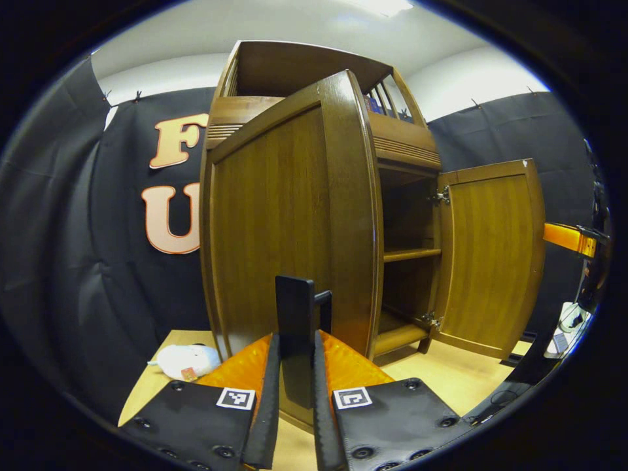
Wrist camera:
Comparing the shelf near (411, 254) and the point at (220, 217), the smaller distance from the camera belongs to the point at (220, 217).
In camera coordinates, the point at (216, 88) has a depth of 30.6 cm.
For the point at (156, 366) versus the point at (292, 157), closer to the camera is the point at (292, 157).
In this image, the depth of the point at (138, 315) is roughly 59.3 cm.
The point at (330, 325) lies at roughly 15.2 cm from the camera.
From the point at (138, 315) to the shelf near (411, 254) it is 103.1 cm.
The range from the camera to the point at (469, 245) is 38.0 cm.
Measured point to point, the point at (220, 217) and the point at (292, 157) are 17.0 cm apart.
